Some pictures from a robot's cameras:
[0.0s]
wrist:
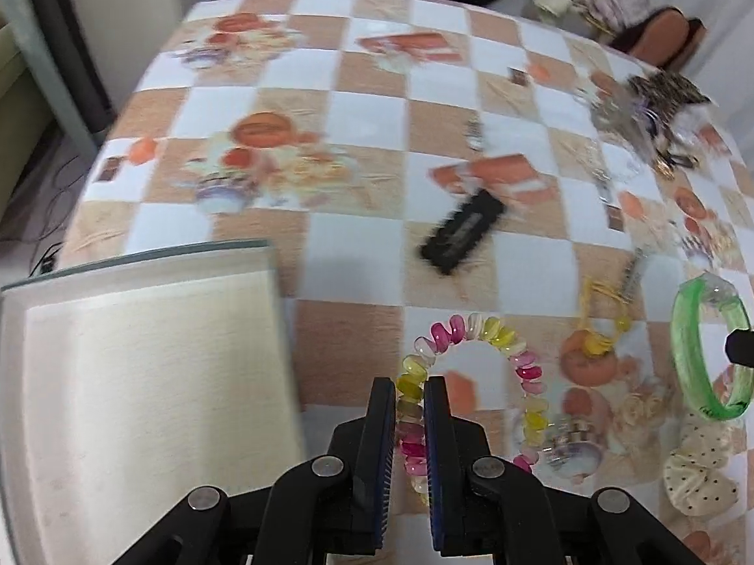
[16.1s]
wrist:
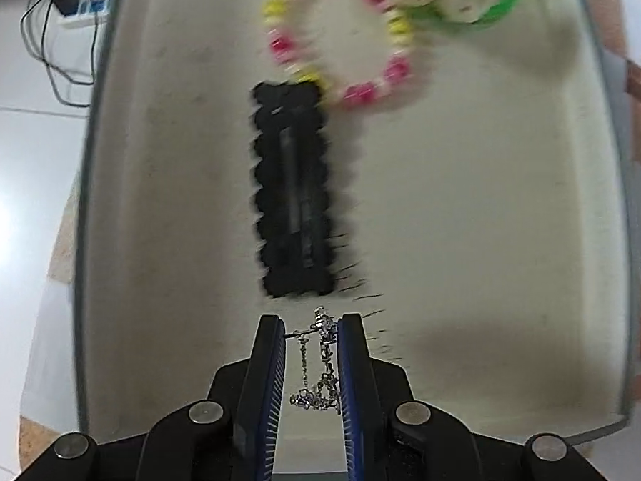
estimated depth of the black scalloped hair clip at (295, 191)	16 centimetres
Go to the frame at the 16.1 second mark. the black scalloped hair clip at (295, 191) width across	3 centimetres
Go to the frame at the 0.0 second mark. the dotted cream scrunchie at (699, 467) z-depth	21 centimetres
